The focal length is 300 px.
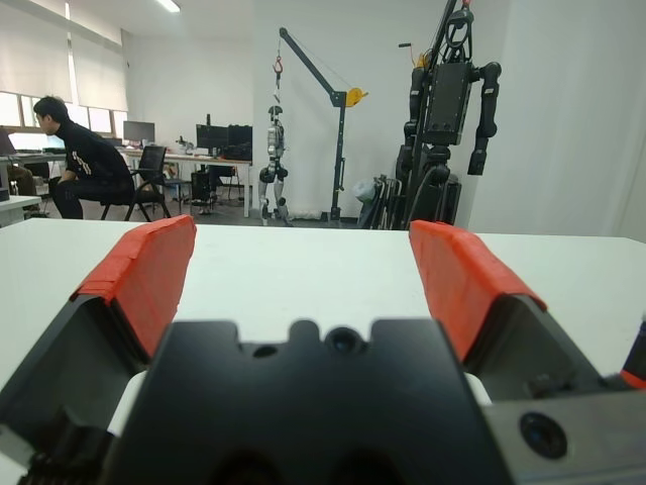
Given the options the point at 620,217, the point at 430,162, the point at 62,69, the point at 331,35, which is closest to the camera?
the point at 430,162

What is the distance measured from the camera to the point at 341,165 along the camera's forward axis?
3310mm

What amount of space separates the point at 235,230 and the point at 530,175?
271.1cm

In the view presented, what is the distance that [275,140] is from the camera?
338.5cm

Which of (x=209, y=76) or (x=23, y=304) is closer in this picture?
(x=23, y=304)

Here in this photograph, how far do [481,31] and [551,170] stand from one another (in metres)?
1.23

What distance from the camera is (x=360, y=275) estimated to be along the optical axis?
18.18 inches

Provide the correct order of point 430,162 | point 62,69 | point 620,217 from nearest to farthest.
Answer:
point 430,162 < point 620,217 < point 62,69

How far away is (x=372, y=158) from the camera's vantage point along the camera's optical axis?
11.259ft

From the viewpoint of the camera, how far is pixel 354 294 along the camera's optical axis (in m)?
0.40

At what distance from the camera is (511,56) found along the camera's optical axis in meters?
2.17

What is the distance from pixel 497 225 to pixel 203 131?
11.503 feet

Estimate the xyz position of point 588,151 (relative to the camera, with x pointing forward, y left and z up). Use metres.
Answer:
(2.301, -2.206, 0.791)

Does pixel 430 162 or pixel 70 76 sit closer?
pixel 430 162

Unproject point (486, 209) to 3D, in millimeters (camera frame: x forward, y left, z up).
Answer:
(2556, -1535, 369)

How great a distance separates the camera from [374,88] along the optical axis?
3.20 meters

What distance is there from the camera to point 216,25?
403.9 centimetres

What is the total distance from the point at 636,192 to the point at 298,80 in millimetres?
3156

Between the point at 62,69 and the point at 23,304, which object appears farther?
the point at 62,69

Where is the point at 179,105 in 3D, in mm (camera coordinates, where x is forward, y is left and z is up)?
(4463, 1832, 2172)

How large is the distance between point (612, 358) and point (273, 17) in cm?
380.4

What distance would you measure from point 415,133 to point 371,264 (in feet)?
6.00

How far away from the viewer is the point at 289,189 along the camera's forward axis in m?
3.65
